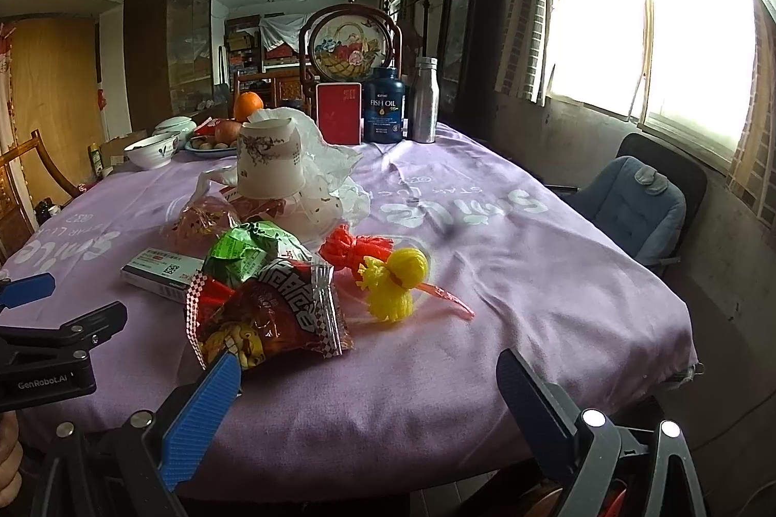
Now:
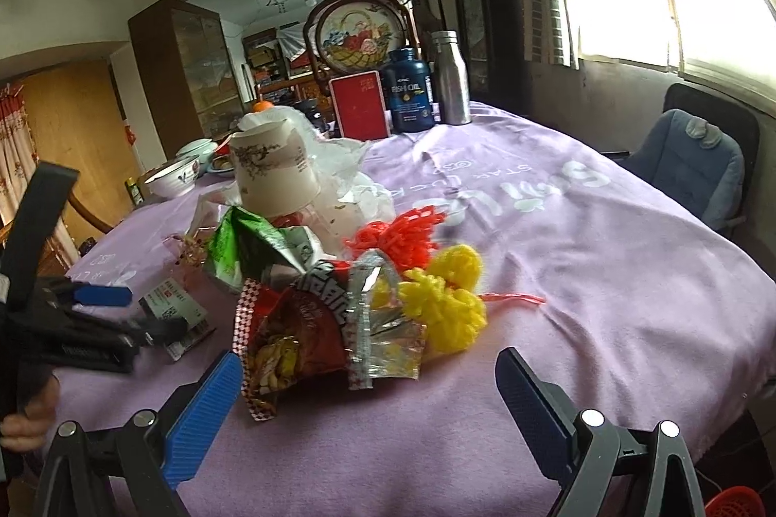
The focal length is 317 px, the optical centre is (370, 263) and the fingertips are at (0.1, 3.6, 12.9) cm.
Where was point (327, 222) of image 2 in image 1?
[310, 210]
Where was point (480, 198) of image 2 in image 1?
[436, 209]
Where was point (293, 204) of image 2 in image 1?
[283, 191]
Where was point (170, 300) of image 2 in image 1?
[164, 261]
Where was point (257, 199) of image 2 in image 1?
[254, 182]
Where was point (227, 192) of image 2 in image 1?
[226, 173]
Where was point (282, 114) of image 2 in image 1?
[288, 114]
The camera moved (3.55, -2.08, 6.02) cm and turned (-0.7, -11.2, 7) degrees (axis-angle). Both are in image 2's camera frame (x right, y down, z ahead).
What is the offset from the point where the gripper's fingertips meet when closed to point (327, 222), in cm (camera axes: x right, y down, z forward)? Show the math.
Same point in image 1: (310, 210)
Lens distortion: small
Corrected for the turn = (310, 210) rotated by (0.7, 11.2, -7) degrees = (366, 211)
Shift in x = 366 - 327 = 39 px
Pixels from centre = 366 - 370 = -4 px
Depth = (focal length × move right - pixels from centre × move ahead) / shift = (317 × 3.55 - (-4) × 6.02) / 39 = (1125.35 - (-24.08)) / 39 = 1149.43 / 39 = 29.5 cm
Right of the camera = (x - centre x) × depth / focal length = (327 - 370) × 29.5 / 317 = -4.0 cm
Down from the camera = (y - centre y) × depth / focal length = (222 - 263) × 29.5 / 317 = -3.8 cm
Offset = (right, down, depth) - fingertips = (-4.0, -3.8, 29.5) - (0.1, 3.6, 12.9) = (-4.1, -7.4, 16.6) cm
Between the fingers? no
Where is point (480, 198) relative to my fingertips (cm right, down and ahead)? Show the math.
Same point in image 1: (436, 209)
Lens distortion: too large to triangulate
Depth ≈ 31.6 cm
Right of the camera ≈ 11.6 cm
Down from the camera ≈ -6.9 cm
Offset = (right, down, depth) - fingertips = (11.6, -6.9, 31.6) - (0.1, 3.6, 12.9) = (11.5, -10.5, 18.7) cm
Between the fingers? no
